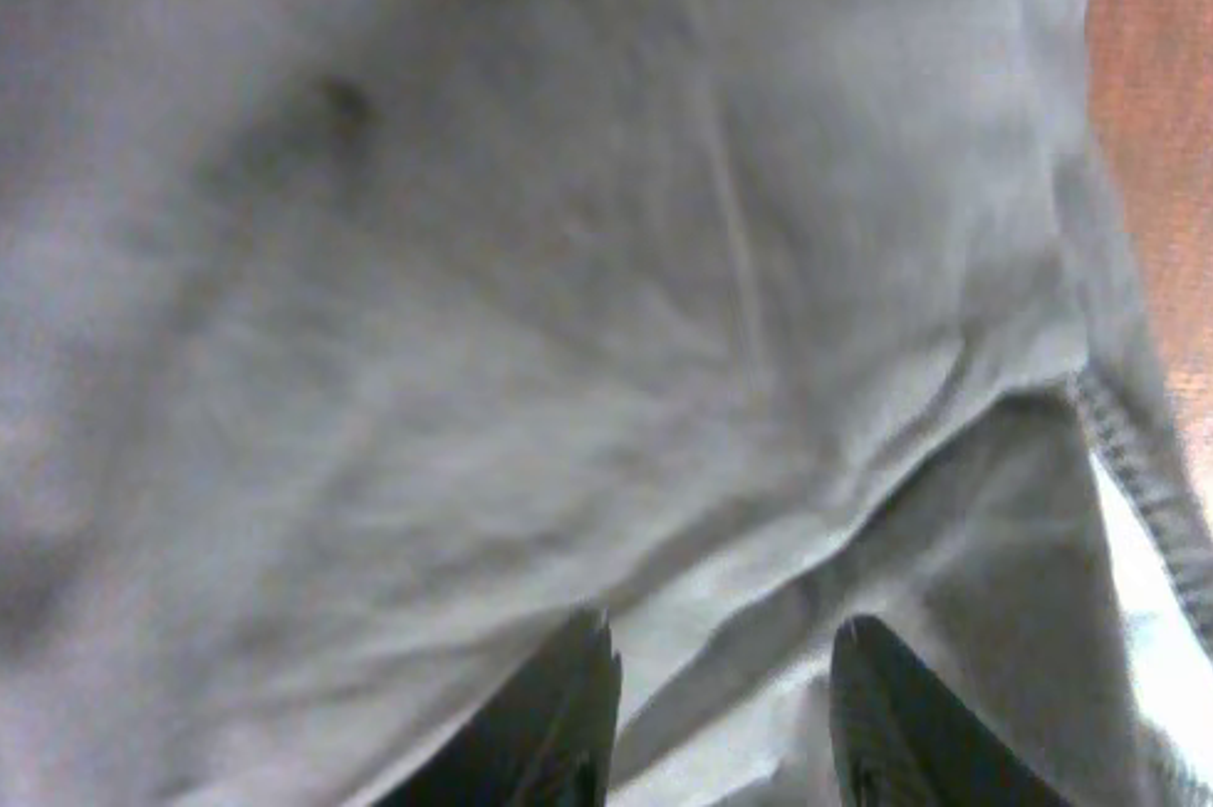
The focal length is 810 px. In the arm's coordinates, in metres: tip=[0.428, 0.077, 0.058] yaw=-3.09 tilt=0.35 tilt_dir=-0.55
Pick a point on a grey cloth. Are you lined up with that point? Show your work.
Grey cloth: pixel (533, 253)
Going straight down, the gripper lands at: (820, 463)
Gap right in the picture ≈ -0.061 m
Gap up in the picture ≈ 0.038 m
Picture right, in the arm's axes = (cos(yaw), sin(yaw)) = (cos(-3.09), sin(-3.09)) = (-0.999, -0.052)
Picture up, in the arm's axes = (-sin(yaw), cos(yaw)) = (0.052, -0.999)
Move = gap right * picture right + gap up * picture up = -0.061 * (-0.999, -0.052) + 0.038 * (0.052, -0.999) = (0.063, -0.035) m
Target = tip + move = (0.428, 0.077) + (0.063, -0.035) = (0.491, 0.042) m
Distance to move = sqrt(0.063^2 + (-0.035)^2) = 0.072 m
Lined up (within 0.02 m)? 0.072 >= 0.02, so no
